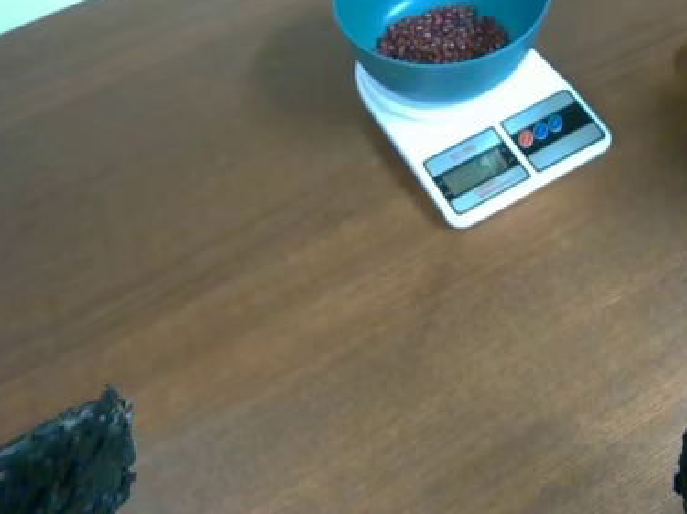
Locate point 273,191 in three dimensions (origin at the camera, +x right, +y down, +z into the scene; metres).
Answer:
(-0.056, -0.055, 0.506)

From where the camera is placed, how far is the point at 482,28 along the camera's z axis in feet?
1.619

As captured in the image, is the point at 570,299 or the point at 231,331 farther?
the point at 231,331

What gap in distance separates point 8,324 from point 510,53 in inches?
16.91

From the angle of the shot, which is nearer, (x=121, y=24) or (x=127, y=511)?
(x=127, y=511)

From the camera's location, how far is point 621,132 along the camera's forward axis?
1.542 ft

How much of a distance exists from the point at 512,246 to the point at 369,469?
0.189 meters

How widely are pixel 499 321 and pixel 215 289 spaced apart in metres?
0.215

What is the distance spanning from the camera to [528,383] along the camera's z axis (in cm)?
39.0

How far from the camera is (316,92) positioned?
1.812 feet

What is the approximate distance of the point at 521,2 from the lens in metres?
0.468

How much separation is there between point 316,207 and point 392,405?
0.571 feet

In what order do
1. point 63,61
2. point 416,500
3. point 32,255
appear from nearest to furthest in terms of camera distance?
point 416,500, point 32,255, point 63,61

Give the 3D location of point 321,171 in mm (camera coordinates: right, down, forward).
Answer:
(-17, -73, 507)

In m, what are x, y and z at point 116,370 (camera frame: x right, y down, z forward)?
(-0.161, 0.081, 0.454)

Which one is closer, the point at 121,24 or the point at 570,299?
the point at 570,299

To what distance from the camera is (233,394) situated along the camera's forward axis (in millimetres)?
428

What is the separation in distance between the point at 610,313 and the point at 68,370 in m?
0.392

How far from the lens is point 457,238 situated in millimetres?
453

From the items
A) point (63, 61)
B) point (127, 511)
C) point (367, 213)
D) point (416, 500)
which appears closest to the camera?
point (416, 500)

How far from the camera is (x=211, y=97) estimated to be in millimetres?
573

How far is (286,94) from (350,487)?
13.79 inches

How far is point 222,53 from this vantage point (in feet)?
1.973
